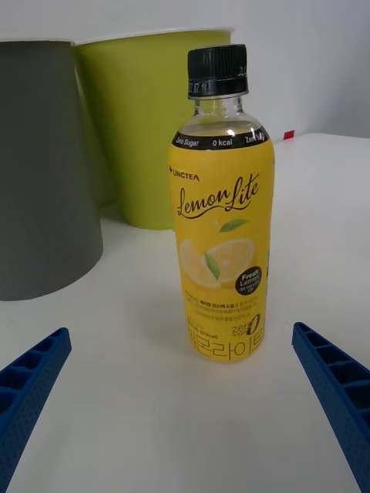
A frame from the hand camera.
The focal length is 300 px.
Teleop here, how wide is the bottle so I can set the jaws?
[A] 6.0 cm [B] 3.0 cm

[A] 6.0 cm

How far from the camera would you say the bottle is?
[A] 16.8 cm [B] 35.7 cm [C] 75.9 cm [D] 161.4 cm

[A] 16.8 cm

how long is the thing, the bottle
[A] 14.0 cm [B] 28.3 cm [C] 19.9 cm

[C] 19.9 cm

